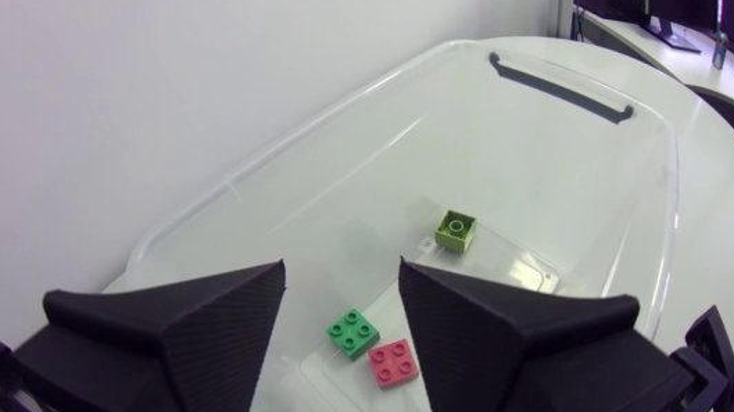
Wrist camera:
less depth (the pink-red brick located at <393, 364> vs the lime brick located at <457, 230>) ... The pink-red brick
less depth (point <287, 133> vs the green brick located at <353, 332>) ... The green brick located at <353, 332>
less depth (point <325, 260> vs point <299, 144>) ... Point <325, 260>
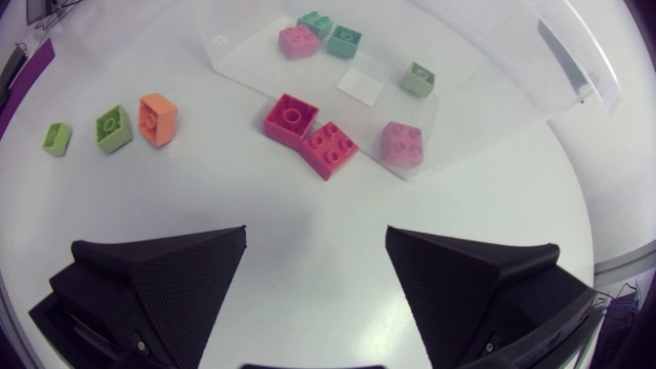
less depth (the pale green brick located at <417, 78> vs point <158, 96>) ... The pale green brick located at <417, 78>
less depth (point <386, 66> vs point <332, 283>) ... Point <386, 66>
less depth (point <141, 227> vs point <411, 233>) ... Point <411, 233>
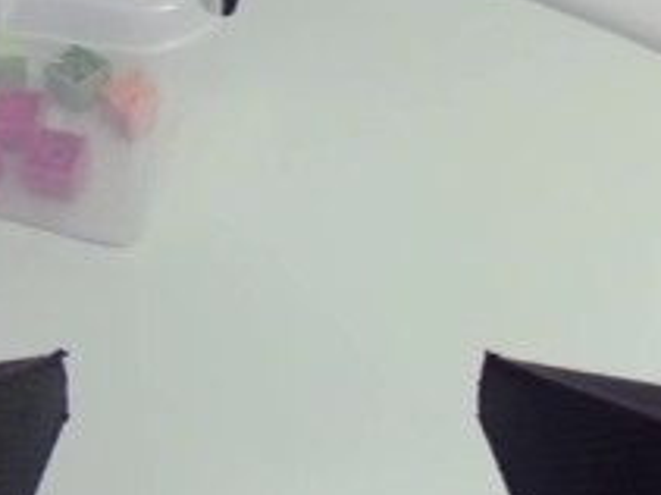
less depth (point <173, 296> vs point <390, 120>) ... Point <173, 296>
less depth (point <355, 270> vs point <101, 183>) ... Point <101, 183>
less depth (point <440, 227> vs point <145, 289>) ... Point <145, 289>
